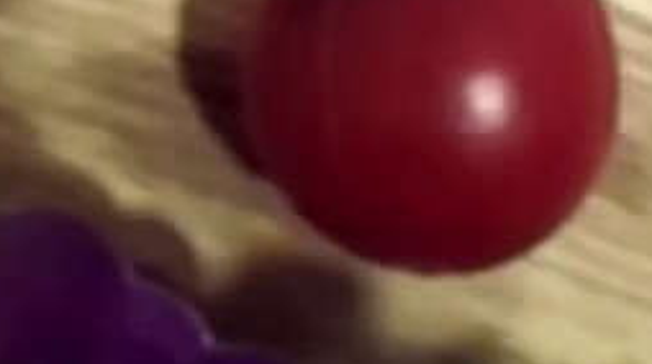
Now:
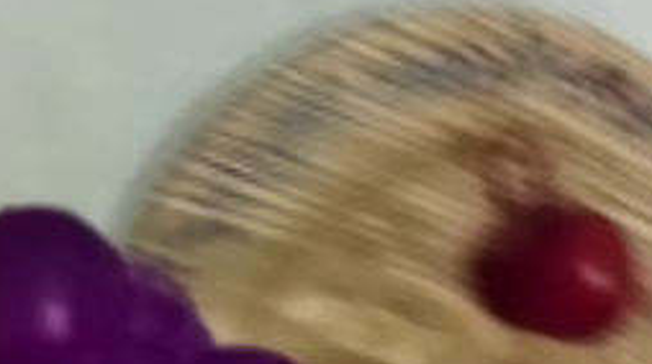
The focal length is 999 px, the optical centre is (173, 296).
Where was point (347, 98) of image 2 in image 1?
out of view
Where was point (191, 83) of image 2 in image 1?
out of view
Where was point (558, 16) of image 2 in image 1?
out of view
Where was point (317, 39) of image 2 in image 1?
out of view
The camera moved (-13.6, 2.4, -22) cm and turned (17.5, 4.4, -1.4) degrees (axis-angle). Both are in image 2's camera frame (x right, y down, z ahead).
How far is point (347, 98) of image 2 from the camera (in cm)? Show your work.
Match in image 1: out of view, so can't triangulate
Depth by eye ≈ 35.5 cm
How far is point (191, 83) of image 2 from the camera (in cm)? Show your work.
Match in image 1: out of view, so can't triangulate
Depth by eye ≈ 35.6 cm
